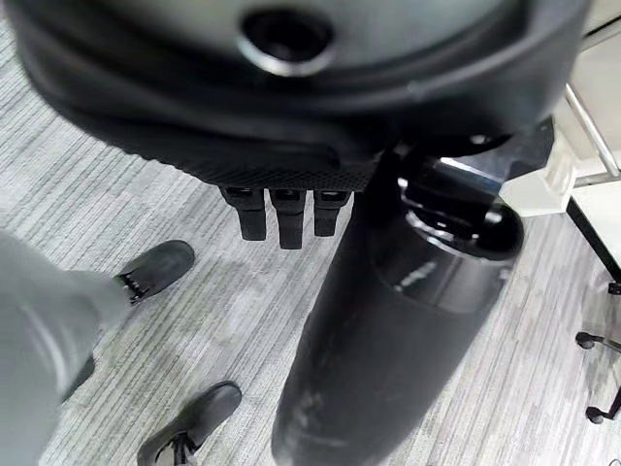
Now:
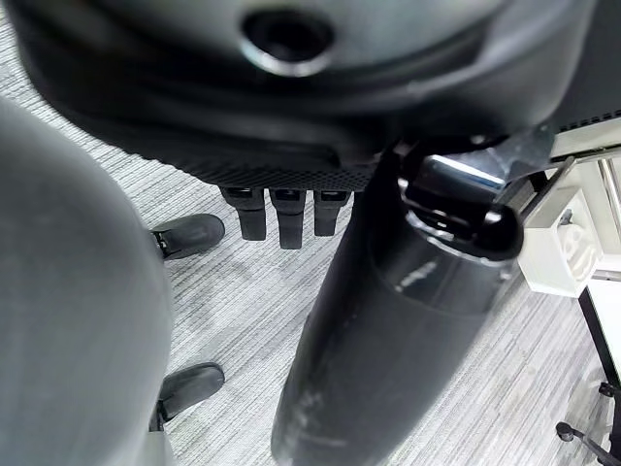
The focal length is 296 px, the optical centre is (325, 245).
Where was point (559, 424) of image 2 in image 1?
[578, 335]
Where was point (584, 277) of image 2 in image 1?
[565, 189]
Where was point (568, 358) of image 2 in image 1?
[570, 270]
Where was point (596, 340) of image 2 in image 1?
[594, 245]
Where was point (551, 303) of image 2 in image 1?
[541, 224]
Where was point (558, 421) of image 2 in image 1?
[576, 332]
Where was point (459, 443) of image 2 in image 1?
[486, 380]
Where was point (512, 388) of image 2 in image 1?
[524, 315]
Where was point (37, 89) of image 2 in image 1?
on the gripper
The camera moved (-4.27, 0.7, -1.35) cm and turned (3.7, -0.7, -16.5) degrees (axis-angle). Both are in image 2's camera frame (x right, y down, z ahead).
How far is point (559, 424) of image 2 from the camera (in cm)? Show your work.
Match in image 1: (578, 335)
Lens distortion: small
With the camera's turn undone = (578, 335) rotated by (-3.7, 0.7, 16.5) degrees = (552, 429)
Parallax in x = 552 - 559 = -7 px, too small to triangulate
Estimated depth ~ 112.3 cm
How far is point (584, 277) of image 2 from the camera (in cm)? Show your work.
Match in image 1: (565, 189)
Lens distortion: small
With the camera's turn undone = (565, 189) rotated by (-3.7, 0.7, 16.5) degrees = (574, 279)
Parallax in x = 574 - 584 = -10 px
Pixels from centre = 574 - 325 = 249 px
Depth = (focal length * move right - pixels from centre * move ahead) / parallax = (296 * (-4.27) - 249 * (-1.35)) / (-10) = (-1263.92 - (-336.15)) / (-10) = -927.77 / (-10) = 92.8 cm
